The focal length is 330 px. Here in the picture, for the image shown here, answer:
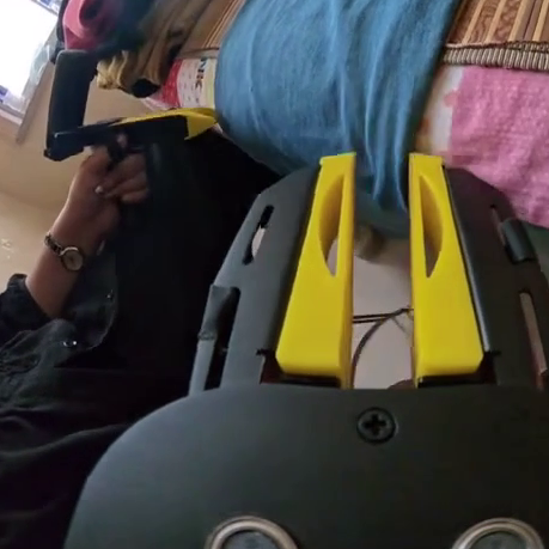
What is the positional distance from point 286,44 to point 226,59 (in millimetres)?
109

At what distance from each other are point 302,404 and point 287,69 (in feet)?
0.748

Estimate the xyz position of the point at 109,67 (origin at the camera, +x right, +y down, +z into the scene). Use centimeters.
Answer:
(-31.1, -32.0, 48.7)

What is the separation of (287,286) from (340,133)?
138 mm

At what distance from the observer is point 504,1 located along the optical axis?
0.308 ft

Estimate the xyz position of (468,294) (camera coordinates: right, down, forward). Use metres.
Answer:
(0.042, 0.007, 0.067)

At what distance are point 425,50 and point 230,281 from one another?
141mm

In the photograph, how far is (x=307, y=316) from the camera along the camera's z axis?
75 mm

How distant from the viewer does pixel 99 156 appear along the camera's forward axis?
0.319 m

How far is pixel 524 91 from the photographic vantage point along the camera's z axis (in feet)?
0.305

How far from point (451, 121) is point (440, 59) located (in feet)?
0.113

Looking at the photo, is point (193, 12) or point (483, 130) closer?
point (483, 130)

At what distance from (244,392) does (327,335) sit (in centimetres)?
2.1

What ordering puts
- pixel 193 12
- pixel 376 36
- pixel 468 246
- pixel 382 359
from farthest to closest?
pixel 382 359 → pixel 193 12 → pixel 376 36 → pixel 468 246

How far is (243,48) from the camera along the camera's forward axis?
267mm

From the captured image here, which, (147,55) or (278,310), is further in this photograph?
(147,55)

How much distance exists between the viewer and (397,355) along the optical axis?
0.786 metres

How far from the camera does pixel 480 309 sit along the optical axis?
0.064 metres

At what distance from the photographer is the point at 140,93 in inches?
20.86

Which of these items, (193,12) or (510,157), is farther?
(193,12)

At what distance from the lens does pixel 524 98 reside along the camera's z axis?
9.4cm

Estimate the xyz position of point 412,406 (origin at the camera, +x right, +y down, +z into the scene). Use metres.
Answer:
(0.021, 0.023, 0.053)

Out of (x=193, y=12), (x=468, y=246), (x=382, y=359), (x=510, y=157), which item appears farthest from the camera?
(x=382, y=359)
